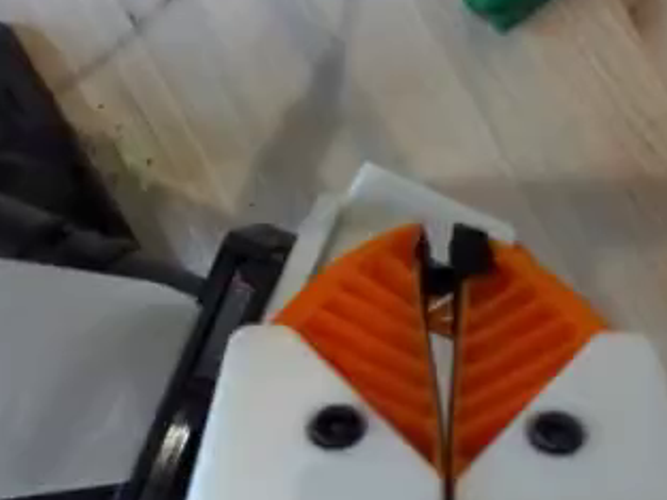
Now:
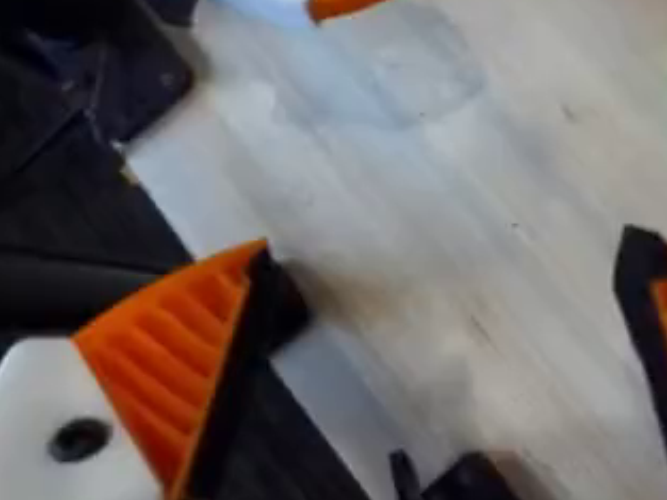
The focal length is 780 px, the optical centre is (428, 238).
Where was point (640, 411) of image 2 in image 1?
out of view
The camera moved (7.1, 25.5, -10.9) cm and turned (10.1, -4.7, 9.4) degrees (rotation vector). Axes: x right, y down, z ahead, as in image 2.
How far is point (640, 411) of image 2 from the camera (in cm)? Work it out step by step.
In image 1: out of view, so can't triangulate
Estimated depth ≈ 45.8 cm
